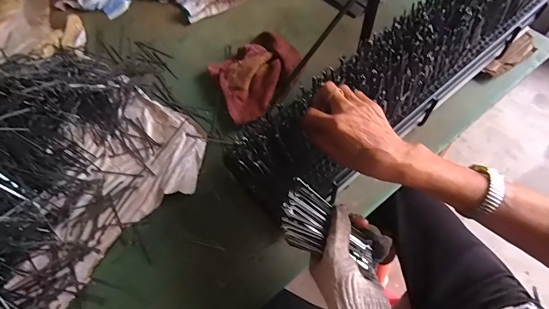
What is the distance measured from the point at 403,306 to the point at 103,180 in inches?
22.47

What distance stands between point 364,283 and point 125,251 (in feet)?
1.272

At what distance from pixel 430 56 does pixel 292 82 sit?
25.5cm

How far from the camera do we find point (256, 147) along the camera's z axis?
469 mm

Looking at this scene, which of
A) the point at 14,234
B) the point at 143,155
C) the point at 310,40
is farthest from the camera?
the point at 310,40

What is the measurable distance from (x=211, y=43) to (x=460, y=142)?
3.157 feet

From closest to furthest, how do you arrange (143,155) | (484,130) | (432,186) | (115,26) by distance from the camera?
(432,186) → (143,155) → (115,26) → (484,130)

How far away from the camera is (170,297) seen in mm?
494

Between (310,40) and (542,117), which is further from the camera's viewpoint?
(542,117)

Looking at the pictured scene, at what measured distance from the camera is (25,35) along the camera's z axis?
810mm

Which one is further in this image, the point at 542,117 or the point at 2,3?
the point at 542,117

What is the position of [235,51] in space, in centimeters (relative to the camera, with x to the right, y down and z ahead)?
(-8.4, -22.3, 72.2)

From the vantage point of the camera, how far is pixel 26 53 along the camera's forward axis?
2.350ft

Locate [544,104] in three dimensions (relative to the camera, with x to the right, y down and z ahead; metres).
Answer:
(1.012, -0.188, 1.247)

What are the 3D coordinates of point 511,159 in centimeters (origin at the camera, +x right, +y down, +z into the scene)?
(83.3, 1.6, 117.2)

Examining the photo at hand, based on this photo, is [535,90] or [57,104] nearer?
[57,104]

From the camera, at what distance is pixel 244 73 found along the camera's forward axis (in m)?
0.634

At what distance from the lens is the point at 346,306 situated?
0.329 metres

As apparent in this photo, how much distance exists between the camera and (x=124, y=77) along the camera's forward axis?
2.326ft

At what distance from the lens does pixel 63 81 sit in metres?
0.647

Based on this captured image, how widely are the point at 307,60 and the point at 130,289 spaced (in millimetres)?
514

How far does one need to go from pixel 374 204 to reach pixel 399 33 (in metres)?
0.270

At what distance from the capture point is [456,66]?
53.1 centimetres
